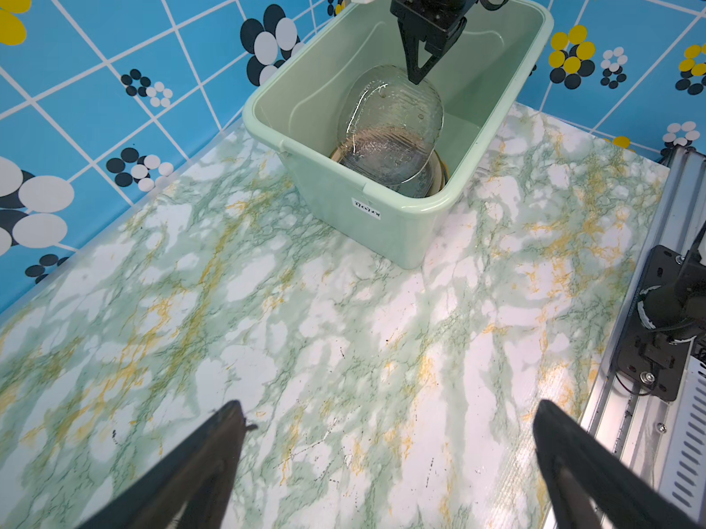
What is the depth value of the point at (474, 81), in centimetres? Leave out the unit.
46.4
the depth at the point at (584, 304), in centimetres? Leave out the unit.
38.0
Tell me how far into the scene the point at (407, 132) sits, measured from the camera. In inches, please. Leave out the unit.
15.9
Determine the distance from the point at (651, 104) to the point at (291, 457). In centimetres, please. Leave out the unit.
74.6
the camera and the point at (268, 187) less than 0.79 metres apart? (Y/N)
Y
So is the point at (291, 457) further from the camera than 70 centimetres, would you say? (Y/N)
N
